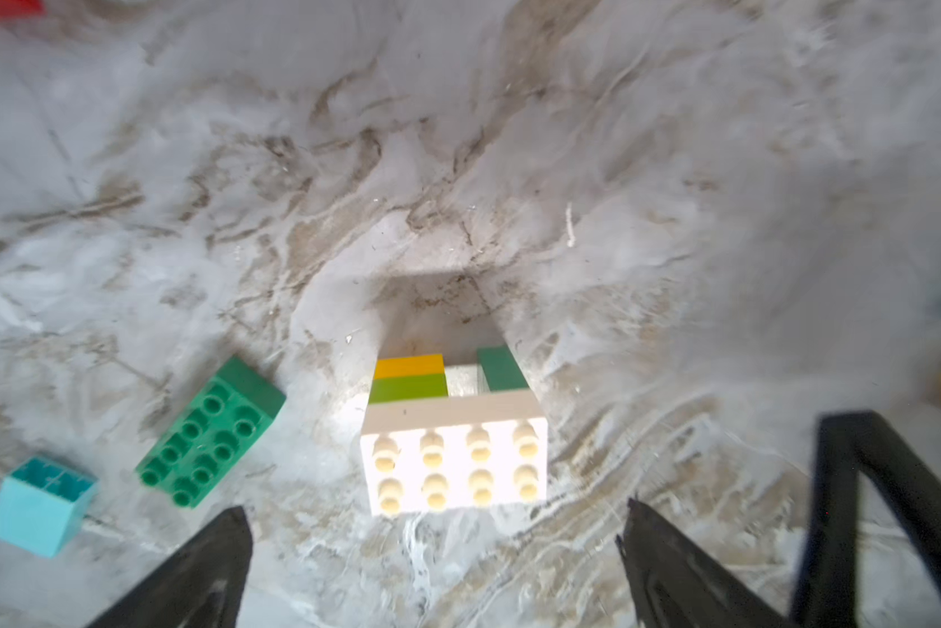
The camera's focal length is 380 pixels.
**If I wanted my jaws lined up with the long green brick at (231, 412), how far would I slide sideways?**
left by 0.089 metres

**If the hand keeps moving straight where it points, how far until the fingertips are level with the light blue brick at (44, 497)?**
0.060 metres

**Measure the gap from the fingertips to the yellow brick at (417, 365).**
0.076 metres

